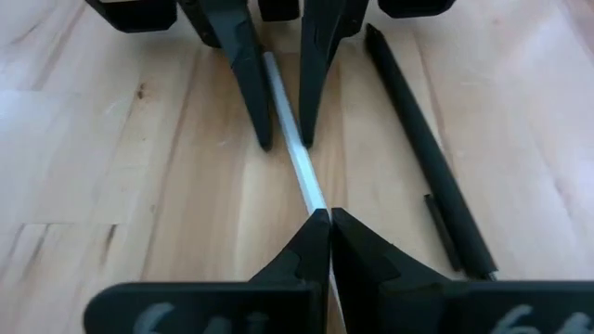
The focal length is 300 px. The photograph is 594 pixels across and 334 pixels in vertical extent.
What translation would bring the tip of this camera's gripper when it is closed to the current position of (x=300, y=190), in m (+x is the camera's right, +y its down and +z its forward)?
(-0.010, -0.011, 0.009)

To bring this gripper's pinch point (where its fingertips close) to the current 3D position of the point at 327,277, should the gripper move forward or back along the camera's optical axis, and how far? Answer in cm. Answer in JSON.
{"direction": "back", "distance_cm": 4.4}

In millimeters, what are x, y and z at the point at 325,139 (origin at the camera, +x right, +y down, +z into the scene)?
(11, -13, 129)

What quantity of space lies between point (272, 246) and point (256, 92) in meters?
0.061

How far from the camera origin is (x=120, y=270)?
104 millimetres

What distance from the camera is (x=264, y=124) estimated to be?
0.122 metres

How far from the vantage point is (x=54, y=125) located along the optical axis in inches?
5.26

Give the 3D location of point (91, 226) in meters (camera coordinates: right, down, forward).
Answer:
(-0.079, 0.021, 0.112)

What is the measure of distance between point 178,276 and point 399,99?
4.50 inches

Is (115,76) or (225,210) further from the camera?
(115,76)

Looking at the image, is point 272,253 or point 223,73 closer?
point 272,253

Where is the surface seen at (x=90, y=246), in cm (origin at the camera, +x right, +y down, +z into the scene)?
(-7.7, 2.8, 10.9)

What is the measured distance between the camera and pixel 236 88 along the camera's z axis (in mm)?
142

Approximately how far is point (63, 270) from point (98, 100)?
7.7 centimetres

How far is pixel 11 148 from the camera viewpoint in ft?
0.422

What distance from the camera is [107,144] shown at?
0.423ft

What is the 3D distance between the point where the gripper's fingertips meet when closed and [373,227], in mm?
17

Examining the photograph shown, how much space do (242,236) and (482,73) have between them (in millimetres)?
135

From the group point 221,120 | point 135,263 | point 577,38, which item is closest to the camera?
point 135,263

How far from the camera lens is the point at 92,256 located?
4.23 inches

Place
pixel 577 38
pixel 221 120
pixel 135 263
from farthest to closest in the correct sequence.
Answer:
pixel 577 38 → pixel 221 120 → pixel 135 263

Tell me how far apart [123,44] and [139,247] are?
0.369 feet

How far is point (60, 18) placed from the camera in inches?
6.56

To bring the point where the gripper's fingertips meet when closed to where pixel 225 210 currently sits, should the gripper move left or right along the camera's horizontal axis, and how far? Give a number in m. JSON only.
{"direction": "left", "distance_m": 0.038}

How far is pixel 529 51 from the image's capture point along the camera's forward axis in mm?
152

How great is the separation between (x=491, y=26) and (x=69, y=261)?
0.223m

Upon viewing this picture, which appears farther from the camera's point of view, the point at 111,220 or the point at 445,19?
the point at 445,19
